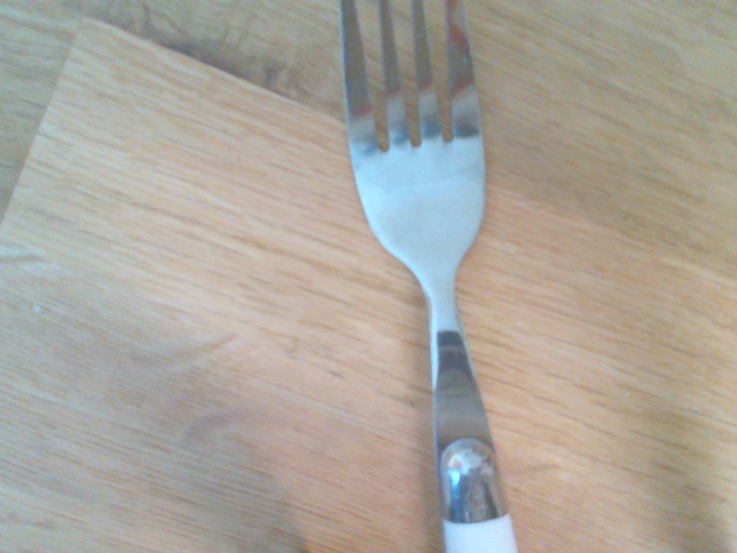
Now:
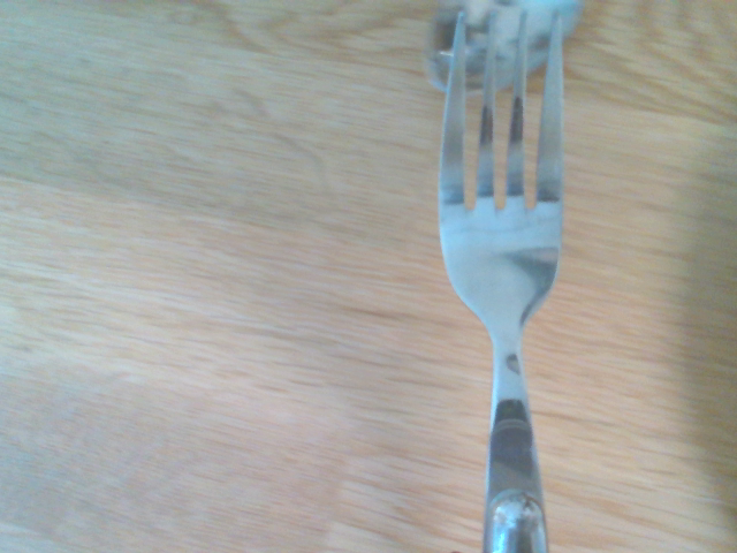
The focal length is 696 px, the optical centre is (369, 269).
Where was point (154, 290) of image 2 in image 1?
[604, 354]
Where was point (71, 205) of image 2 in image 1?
[500, 207]
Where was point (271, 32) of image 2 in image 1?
out of view
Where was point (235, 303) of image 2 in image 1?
[719, 395]
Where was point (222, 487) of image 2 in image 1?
out of view
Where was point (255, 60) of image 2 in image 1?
out of view
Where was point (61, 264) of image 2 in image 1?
[471, 289]
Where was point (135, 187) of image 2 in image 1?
[601, 199]
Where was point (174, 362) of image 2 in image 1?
[616, 459]
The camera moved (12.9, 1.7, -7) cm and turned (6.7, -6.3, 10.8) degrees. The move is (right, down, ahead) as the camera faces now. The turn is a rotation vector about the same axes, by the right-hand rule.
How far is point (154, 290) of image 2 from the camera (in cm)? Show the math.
In image 1: (604, 354)
Lens distortion: small
With the camera's turn undone = (604, 354) rotated by (-6.7, 6.3, -10.8) degrees = (719, 387)
Disparity in x = 719 − 154 = 565 px
Pixels from centre = 719 − 369 = 350 px
Depth = (focal length × move right − pixels from centre × move ahead) / disparity = (696 × 12.9 − 350 × (-7)) / 565 = (8978.4 − (-2450)) / 565 = 11428.4 / 565 = 20.2 cm
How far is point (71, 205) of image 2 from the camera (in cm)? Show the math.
In image 1: (500, 207)
Lens distortion: small
With the camera's turn undone = (500, 207) rotated by (-6.7, 6.3, -10.8) degrees = (573, 256)
Disparity in x = 573 − 71 = 502 px
Pixels from centre = 573 − 369 = 204 px
Depth = (focal length × move right − pixels from centre × move ahead) / disparity = (696 × 12.9 − 204 × (-7)) / 502 = (8978.4 − (-1428)) / 502 = 10406.4 / 502 = 20.7 cm
